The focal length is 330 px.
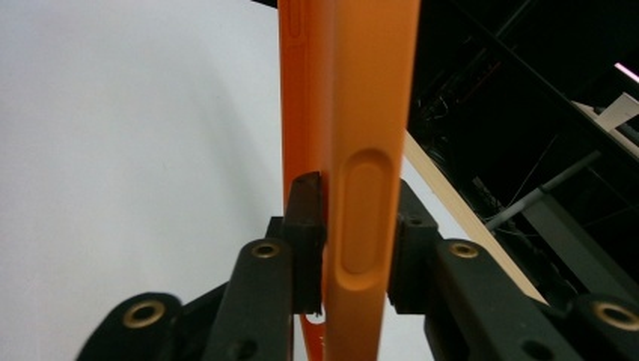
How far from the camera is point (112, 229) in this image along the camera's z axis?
0.194 metres

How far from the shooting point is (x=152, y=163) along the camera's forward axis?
0.779 feet

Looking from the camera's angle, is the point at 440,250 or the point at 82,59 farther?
the point at 82,59

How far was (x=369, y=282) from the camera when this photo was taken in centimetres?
6.0

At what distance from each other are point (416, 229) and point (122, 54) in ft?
1.069

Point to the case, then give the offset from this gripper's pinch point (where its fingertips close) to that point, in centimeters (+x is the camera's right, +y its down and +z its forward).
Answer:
(369, 113), offset (-0.1, -1.6, -6.3)

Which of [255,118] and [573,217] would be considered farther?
[573,217]

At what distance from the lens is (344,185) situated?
2.13 inches

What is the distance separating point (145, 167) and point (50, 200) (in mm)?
59

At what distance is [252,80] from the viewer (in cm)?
37.3

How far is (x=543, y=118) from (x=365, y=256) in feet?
5.495

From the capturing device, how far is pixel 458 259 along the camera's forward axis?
6.7cm

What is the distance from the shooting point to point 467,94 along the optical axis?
6.253 ft

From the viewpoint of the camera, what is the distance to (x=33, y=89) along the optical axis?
0.229m

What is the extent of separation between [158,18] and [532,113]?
5.123 ft

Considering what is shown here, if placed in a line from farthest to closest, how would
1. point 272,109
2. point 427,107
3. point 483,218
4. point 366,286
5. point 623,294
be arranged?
1. point 427,107
2. point 483,218
3. point 623,294
4. point 272,109
5. point 366,286

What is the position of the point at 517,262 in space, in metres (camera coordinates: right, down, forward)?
(1.019, 0.425, 1.667)

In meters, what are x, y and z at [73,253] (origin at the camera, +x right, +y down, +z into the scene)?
(-0.133, 0.040, 0.176)
